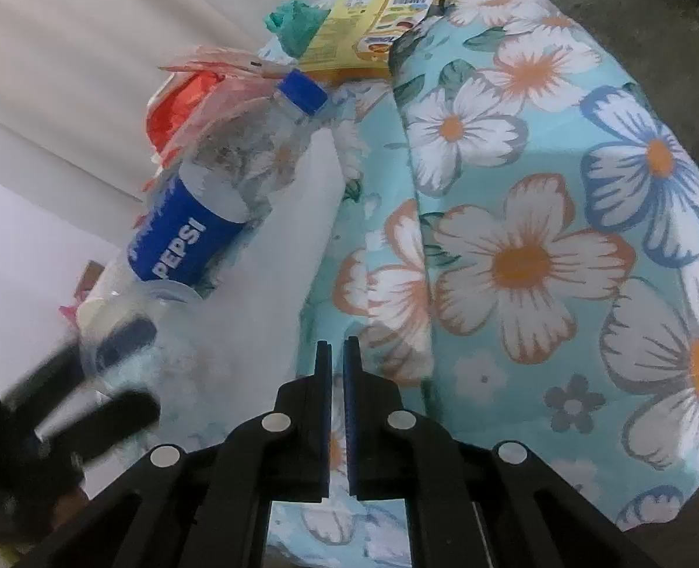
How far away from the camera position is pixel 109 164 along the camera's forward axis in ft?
3.978

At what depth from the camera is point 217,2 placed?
0.819 meters

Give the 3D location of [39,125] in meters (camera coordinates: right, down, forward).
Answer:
(-1.268, -0.632, 0.949)

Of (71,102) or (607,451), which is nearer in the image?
(607,451)

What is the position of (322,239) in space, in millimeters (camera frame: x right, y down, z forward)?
(-13, -22, 176)

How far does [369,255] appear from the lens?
15.7cm

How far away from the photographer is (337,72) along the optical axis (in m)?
0.211

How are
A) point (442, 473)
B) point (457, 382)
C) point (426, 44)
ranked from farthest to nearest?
point (426, 44) > point (457, 382) > point (442, 473)

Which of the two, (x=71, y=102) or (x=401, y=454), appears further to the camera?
(x=71, y=102)

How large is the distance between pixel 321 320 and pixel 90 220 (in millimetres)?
1428

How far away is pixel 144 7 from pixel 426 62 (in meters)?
1.207

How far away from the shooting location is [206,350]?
0.217 m

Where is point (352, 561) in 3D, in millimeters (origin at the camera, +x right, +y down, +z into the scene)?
(2, 105, 106)

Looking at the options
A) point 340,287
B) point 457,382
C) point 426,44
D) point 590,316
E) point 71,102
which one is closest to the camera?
point 590,316

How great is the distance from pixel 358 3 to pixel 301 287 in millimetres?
221

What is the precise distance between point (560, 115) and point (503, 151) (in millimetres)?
31

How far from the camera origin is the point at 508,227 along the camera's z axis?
122 millimetres

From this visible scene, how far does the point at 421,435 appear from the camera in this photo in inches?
3.00

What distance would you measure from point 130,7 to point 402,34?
121.7 cm

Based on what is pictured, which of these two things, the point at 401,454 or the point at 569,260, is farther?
the point at 569,260

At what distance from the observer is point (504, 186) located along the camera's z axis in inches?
5.04

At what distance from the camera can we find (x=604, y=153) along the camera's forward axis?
10.2cm

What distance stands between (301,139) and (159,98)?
22.1 centimetres
